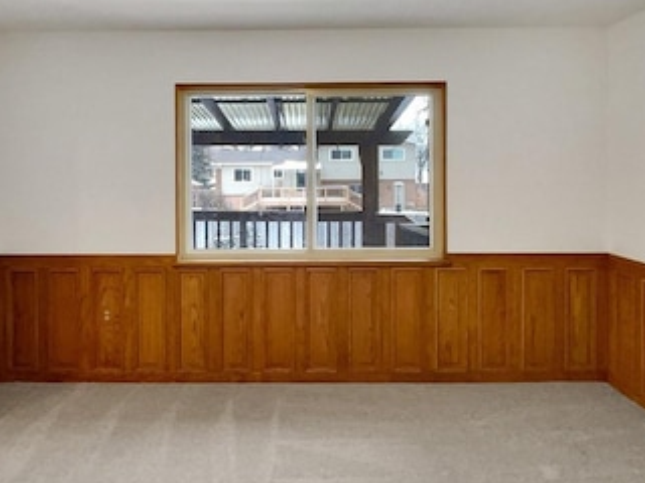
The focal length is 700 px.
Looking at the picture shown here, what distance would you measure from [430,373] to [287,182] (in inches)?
66.4

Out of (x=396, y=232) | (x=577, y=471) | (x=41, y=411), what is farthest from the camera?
(x=396, y=232)

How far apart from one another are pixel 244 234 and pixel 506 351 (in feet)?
6.61

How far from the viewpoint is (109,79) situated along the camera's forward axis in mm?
4874

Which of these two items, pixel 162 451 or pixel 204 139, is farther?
pixel 204 139

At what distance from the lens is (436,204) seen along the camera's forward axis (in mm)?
4972

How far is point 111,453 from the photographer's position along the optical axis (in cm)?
360

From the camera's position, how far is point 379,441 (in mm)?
3800

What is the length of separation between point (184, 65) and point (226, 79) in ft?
1.02

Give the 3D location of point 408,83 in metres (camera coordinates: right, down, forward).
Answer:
(0.59, -1.09, 4.91)

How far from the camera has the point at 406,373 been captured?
4.89 metres

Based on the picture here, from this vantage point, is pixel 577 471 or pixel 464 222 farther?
pixel 464 222

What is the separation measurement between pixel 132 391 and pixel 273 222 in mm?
1524

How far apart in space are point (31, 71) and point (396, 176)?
2.66 meters

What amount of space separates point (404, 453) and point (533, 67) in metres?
2.81

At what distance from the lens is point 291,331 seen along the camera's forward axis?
490 cm

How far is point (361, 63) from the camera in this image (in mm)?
4883

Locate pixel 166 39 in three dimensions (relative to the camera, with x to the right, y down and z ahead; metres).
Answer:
(-1.08, -1.40, 4.85)

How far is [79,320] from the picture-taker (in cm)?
488

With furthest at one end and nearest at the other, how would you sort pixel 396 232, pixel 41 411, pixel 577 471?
pixel 396 232
pixel 41 411
pixel 577 471

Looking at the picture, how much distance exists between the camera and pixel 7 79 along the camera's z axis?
487 cm

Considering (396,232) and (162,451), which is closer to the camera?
(162,451)

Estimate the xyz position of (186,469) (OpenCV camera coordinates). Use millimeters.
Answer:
(-666, 1115, 3408)
